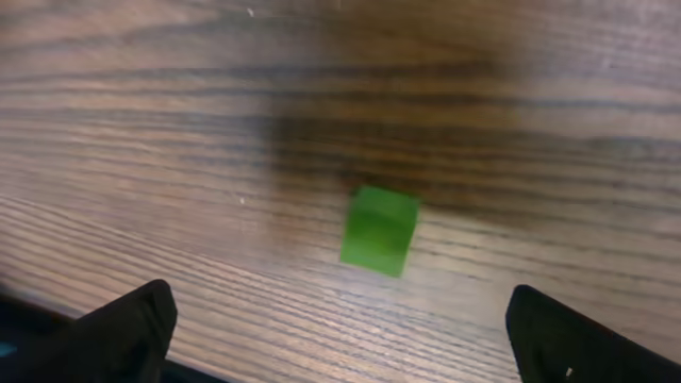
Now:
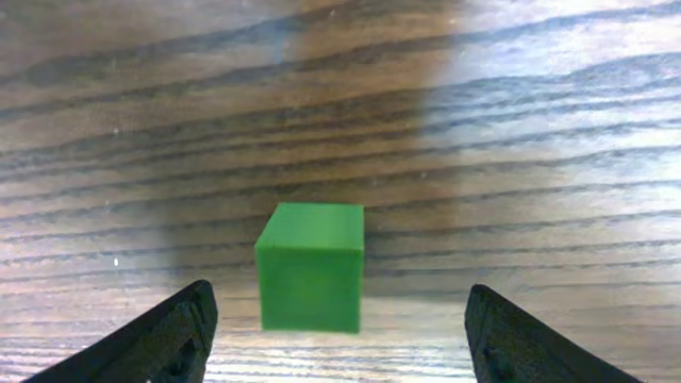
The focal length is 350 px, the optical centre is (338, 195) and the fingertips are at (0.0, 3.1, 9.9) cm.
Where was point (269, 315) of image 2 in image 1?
[344, 253]
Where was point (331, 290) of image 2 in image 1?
[389, 245]
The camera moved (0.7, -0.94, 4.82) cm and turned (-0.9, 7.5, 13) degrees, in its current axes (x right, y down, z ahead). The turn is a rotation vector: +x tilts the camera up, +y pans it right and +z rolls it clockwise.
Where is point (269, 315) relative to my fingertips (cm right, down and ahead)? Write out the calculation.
Same point in image 1: (344, 253)
Lens distortion: small
Without the rotation = (344, 253) rotated by (0.9, -7.5, -13) degrees = (311, 250)
Parallax in y = 250 - 315 = -65 px
Pixels from centre = 250 - 195 = 55 px
Depth = (focal length * move down - pixels from centre * move ahead) / parallax = (350 * (-0.94) - 55 * 4.82) / (-65) = (-329 - 265.1) / (-65) = -594.1 / (-65) = 9.1 cm
Right of the camera = (x - centre x) * depth / focal length = (269 - 338) * 9.1 / 350 = -1.8 cm
Down from the camera = (y - centre y) * depth / focal length = (315 - 195) * 9.1 / 350 = 3.1 cm
From the fingertips = (right, down, depth) - fingertips = (-1.8, 3.1, 9.1) - (0.0, 3.1, 9.9) = (-1.8, 0.0, -0.8) cm
If I closed now, would that point be between the fingertips? yes
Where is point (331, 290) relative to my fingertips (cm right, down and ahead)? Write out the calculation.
Same point in image 1: (389, 245)
Lens distortion: small
Without the rotation = (389, 245) rotated by (0.9, -7.5, -13) degrees = (352, 231)
Parallax in y = 231 - 290 = -59 px
Pixels from centre = 231 - 195 = 36 px
Depth = (focal length * move down - pixels from centre * move ahead) / parallax = (350 * (-0.94) - 36 * 4.82) / (-59) = (-329 - 173.52) / (-59) = -502.52 / (-59) = 8.5 cm
Right of the camera = (x - centre x) * depth / focal length = (331 - 338) * 8.5 / 350 = -0.2 cm
Down from the camera = (y - centre y) * depth / focal length = (290 - 195) * 8.5 / 350 = 2.3 cm
From the fingertips = (right, down, depth) - fingertips = (-0.2, 2.3, 8.5) - (0.0, 3.1, 9.9) = (-0.2, -0.8, -1.4) cm
If I closed now, would that point be between the fingertips? maybe
